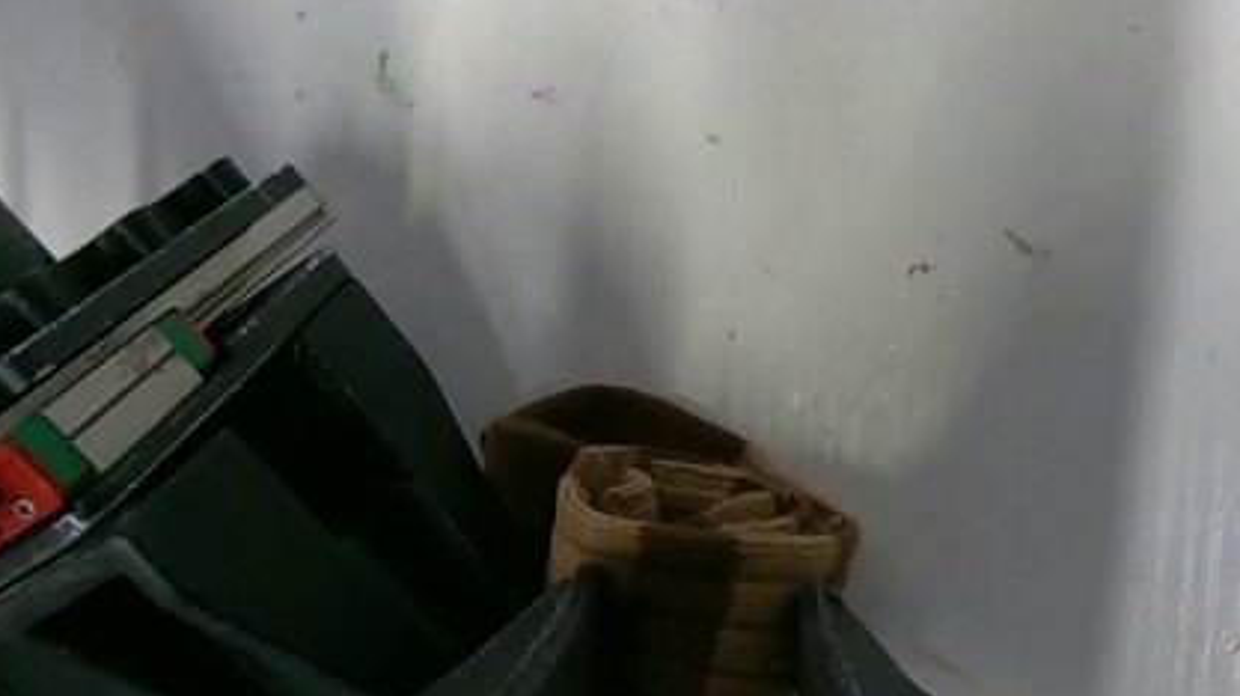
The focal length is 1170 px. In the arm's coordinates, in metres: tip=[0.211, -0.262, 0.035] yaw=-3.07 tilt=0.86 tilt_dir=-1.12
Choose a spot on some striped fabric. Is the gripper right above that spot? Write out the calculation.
Striped fabric: pixel (709, 539)
Spot straight below the gripper: (695, 609)
Gap right in the image ≈ 0.003 m
Gap up in the image ≈ 0.010 m
Image right, in the arm's axes = (cos(yaw), sin(yaw)) = (cos(-3.07), sin(-3.07)) = (-0.997, -0.072)
Image up, in the arm's axes = (-sin(yaw), cos(yaw)) = (0.072, -0.997)
Move = gap right · image right + gap up · image up = 0.003 · (-0.997, -0.072) + 0.010 · (0.072, -0.997) = (-0.002, -0.010) m
New position = tip + move = (0.211, -0.262) + (-0.002, -0.010) = (0.209, -0.272) m
Length of the move = √((-0.002)² + (-0.010)²) = 0.010 m
Lined up (within 0.02 m)? 0.010 < 0.02, so yes
